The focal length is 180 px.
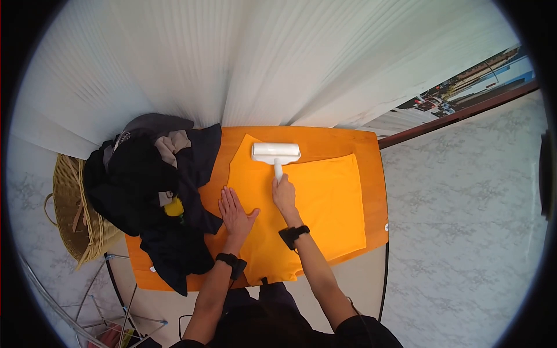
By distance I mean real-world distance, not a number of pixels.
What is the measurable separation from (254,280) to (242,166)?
0.413m

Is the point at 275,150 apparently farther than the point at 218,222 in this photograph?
Yes

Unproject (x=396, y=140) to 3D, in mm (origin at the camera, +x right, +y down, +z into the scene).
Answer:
(1029, -304, 1325)

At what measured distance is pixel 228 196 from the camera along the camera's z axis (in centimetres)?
57.5

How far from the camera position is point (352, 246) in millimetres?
709

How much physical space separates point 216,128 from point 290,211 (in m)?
0.386

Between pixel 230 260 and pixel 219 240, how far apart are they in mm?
145

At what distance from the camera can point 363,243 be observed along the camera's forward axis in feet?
2.355

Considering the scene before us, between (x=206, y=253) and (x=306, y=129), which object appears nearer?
(x=206, y=253)

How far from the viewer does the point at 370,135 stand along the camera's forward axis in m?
0.811

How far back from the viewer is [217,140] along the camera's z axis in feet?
1.959

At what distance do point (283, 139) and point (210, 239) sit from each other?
455mm

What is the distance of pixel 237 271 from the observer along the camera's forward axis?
45.7 centimetres

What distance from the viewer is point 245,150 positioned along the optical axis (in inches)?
24.50

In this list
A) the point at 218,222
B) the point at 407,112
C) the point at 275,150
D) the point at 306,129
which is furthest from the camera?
the point at 407,112

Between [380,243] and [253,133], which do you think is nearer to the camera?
[253,133]

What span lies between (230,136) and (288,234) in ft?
1.265

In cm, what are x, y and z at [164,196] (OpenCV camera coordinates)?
(-32.6, 6.1, 41.9)

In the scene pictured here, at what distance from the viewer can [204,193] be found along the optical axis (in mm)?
559

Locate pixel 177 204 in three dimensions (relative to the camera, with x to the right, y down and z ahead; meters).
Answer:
(-0.309, 0.090, 0.469)

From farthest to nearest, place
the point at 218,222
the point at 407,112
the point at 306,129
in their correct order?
the point at 407,112 → the point at 306,129 → the point at 218,222

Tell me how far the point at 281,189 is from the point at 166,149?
35.3 cm

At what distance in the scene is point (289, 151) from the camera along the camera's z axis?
62.7cm
